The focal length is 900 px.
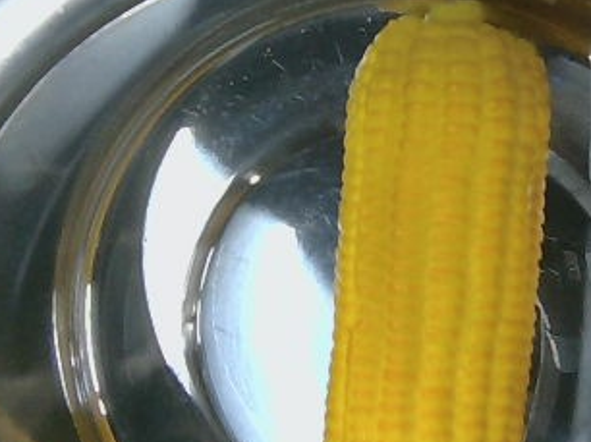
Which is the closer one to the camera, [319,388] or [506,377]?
[506,377]

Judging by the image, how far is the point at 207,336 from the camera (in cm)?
27.2

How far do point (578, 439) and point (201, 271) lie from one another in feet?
0.39

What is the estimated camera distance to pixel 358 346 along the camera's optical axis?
201 millimetres

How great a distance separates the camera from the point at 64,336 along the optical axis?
254 mm

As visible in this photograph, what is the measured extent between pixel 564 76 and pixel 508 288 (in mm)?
59

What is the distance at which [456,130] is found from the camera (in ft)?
0.60

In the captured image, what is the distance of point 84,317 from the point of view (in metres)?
0.26

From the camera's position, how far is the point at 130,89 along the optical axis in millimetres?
225

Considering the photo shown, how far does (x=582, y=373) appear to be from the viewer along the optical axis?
0.795ft

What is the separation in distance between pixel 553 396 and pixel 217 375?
99 mm

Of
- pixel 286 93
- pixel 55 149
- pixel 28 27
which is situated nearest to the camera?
pixel 28 27

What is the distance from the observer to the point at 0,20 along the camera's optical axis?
17.9 cm

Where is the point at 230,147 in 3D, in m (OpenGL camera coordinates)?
(-0.018, 0.021, -0.255)

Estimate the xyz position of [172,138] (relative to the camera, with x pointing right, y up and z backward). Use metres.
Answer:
(-0.034, 0.023, -0.252)

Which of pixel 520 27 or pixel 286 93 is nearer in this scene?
pixel 520 27

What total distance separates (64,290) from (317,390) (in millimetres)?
77

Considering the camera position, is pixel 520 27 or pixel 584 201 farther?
pixel 584 201

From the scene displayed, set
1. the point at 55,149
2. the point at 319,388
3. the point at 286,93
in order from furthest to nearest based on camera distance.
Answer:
the point at 319,388 → the point at 286,93 → the point at 55,149

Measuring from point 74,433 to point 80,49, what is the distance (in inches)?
4.44

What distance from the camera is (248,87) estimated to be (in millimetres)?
246

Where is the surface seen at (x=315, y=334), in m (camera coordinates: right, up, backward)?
(0.006, -0.033, -0.264)

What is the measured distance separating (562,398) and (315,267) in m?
0.08
